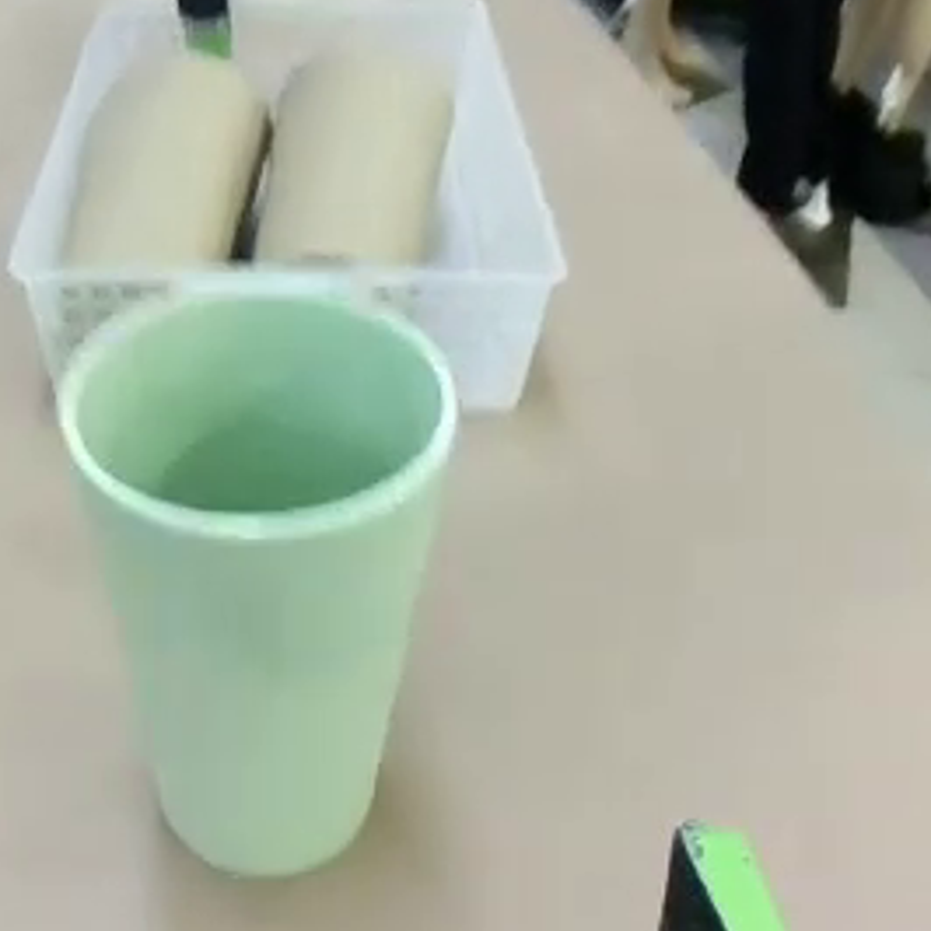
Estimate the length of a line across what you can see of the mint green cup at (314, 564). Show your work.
Actual size ≈ 7.4 cm
Edge pixels: (117, 615), (432, 534)
Apparent size = sqrt((432 - 117)^2 + (615 - 534)^2) = 325 px
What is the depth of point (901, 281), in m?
2.106
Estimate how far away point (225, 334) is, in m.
0.306
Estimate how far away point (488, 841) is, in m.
0.371
